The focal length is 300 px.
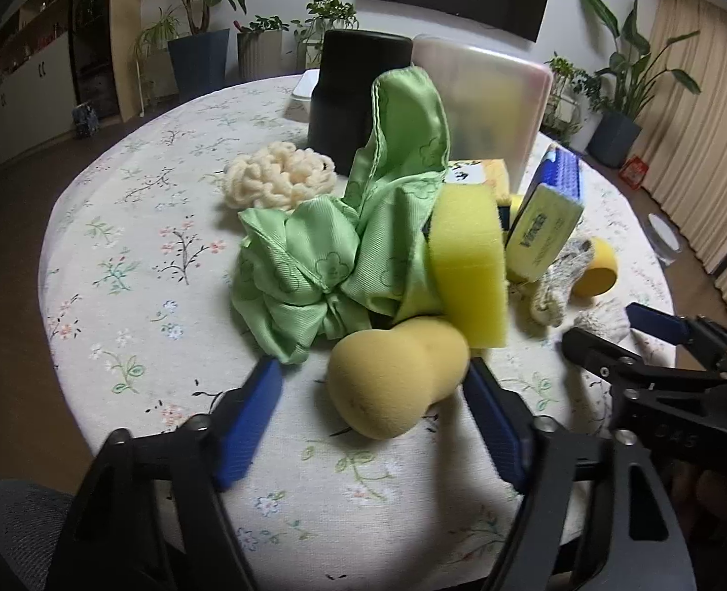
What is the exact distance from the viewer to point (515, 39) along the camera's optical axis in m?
1.434

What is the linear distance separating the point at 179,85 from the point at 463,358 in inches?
85.91

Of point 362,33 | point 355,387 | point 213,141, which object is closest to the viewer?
point 355,387

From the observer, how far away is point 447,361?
0.327ft

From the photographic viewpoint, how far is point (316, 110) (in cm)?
20.1

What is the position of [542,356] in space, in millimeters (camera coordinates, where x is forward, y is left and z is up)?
(141, -96, -34)

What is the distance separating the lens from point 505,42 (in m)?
1.474

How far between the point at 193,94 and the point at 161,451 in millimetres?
2146

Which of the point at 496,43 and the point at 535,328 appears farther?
the point at 496,43

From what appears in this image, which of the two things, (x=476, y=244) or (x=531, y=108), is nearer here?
(x=476, y=244)

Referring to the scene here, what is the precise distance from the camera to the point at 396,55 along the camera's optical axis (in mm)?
162

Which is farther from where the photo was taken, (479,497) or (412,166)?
(412,166)

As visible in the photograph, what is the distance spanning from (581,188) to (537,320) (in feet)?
0.245

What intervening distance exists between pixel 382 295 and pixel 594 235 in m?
0.254

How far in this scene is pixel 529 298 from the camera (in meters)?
0.156

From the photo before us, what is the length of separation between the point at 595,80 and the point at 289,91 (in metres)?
2.590

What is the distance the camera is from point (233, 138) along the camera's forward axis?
0.838 feet

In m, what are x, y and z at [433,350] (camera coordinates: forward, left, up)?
(0.098, -0.023, -0.018)

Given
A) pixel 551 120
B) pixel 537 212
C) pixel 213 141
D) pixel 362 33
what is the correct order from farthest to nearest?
1. pixel 551 120
2. pixel 213 141
3. pixel 362 33
4. pixel 537 212

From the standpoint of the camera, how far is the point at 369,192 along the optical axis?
0.115m

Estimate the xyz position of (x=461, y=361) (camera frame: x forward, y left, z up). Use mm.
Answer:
(104, -35, -24)

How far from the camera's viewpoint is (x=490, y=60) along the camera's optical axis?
0.146 m

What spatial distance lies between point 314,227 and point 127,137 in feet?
1.209
